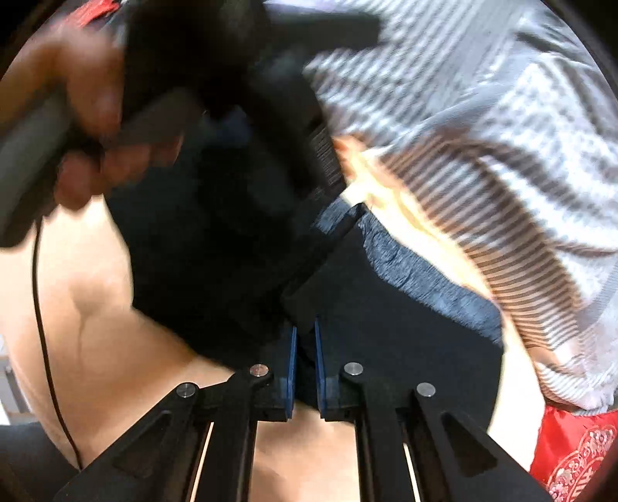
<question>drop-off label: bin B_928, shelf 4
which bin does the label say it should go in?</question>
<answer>it should go in bin B_928.</answer>
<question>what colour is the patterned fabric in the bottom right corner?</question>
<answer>it's red with a pale pattern on it.</answer>
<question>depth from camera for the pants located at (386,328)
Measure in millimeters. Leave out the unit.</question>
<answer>157</answer>
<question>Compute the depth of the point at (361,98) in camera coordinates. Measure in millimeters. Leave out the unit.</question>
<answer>226</answer>
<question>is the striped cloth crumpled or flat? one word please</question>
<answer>crumpled</answer>
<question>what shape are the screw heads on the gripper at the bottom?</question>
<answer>the screw heads are round.</answer>
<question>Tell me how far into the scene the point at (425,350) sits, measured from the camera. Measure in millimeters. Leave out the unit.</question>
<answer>154</answer>
